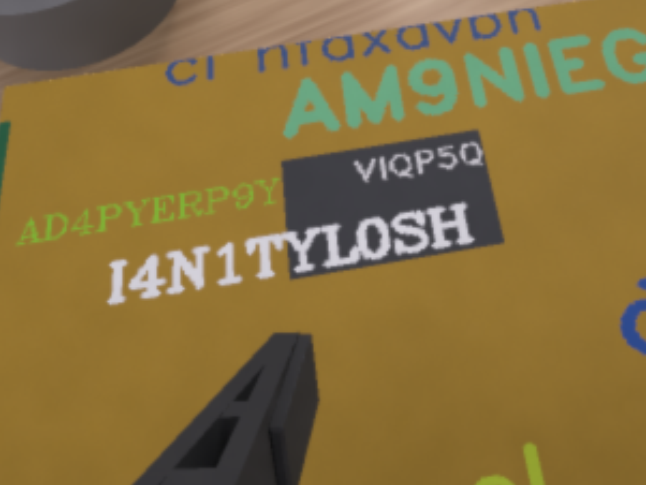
> So how far away from us is the spot at pixel (157, 391) in this picture? A rough figure will do. Reply in plain English.
The depth is 0.12m.
> From where this photo was taken, how far away is the spot at pixel (13, 295)? A rough figure will do. Reply in plain English.
It's about 0.13m away.
> Less than 0.084m from the camera: is that where the box at (462, 350) is?
no
> Measure how far the spot at pixel (486, 335) and the spot at pixel (522, 192) are from each other. A rough figure will do. Reply in plain English.
Around 0.03m, point to point.
> i need the depth for the spot at pixel (131, 179)
A rough figure will do. Reply in plain English.
It's roughly 0.14m from the lens.
